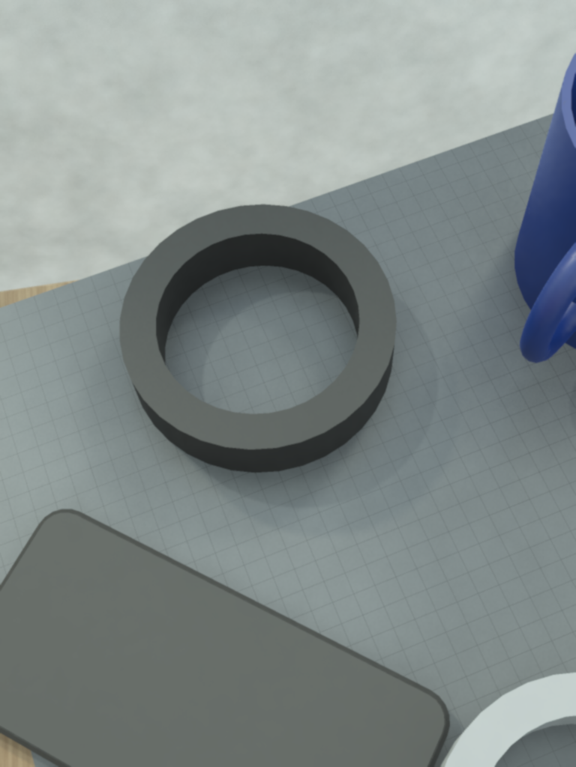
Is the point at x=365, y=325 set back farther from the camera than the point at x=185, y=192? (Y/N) N
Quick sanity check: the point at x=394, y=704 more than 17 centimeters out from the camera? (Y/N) Y
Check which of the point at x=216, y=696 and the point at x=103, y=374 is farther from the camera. the point at x=103, y=374
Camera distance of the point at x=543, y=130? 45.1 centimeters
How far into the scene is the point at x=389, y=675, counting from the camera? 35.0 centimeters
